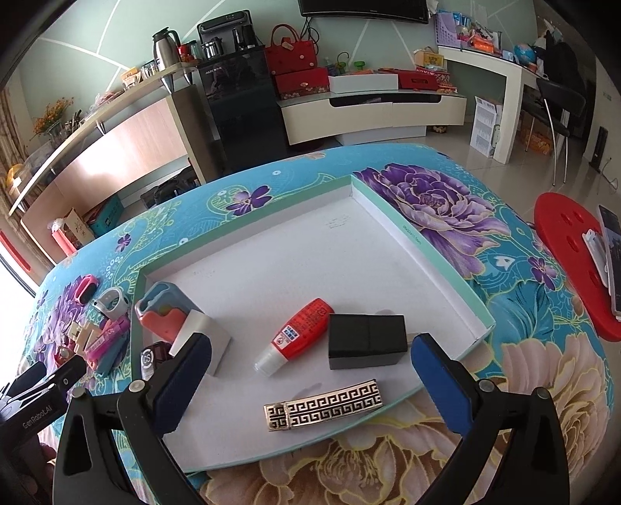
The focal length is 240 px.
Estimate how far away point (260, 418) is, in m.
0.150
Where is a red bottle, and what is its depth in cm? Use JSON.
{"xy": [302, 330], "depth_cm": 17.1}
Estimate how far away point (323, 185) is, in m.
0.269
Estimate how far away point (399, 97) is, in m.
1.070
